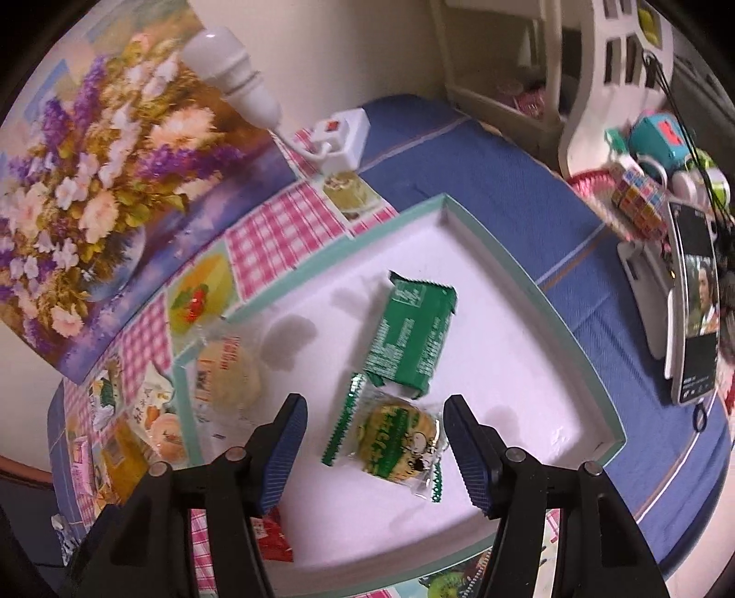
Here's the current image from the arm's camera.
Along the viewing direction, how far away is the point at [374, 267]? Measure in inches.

9.3

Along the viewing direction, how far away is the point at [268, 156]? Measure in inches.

11.1

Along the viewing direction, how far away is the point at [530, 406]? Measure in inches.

6.5

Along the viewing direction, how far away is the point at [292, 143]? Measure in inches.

8.3

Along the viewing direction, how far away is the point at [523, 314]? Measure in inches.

7.4

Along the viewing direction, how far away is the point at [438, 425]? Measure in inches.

6.3

